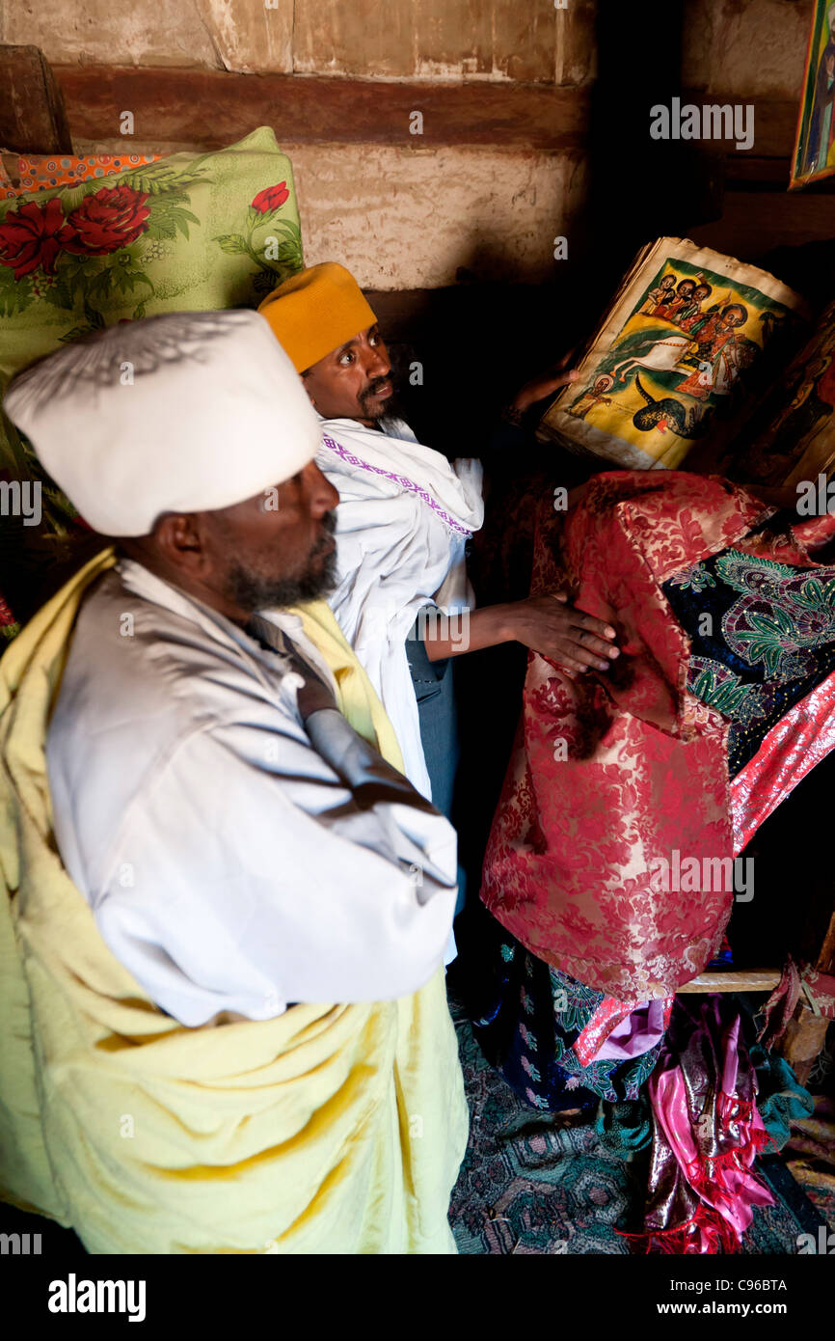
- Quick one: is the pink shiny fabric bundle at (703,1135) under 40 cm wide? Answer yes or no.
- yes
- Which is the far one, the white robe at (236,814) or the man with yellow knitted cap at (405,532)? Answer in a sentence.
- Between the white robe at (236,814) and the man with yellow knitted cap at (405,532), the one lying at greater depth is the man with yellow knitted cap.
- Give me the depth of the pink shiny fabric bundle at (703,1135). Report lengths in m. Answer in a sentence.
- From the viewpoint of this photo, the pink shiny fabric bundle at (703,1135) is 2.186 m away.
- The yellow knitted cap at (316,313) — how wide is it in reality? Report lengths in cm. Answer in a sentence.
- Side to side, the width of the yellow knitted cap at (316,313) is about 19.1 cm.
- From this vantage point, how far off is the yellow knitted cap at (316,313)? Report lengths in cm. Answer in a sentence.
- The range from the camera to the yellow knitted cap at (316,313) is 189.1 cm.
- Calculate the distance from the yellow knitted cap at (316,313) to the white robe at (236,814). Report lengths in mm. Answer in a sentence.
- The segment joining the yellow knitted cap at (316,313) and the white robe at (236,814) has a length of 1142 mm.
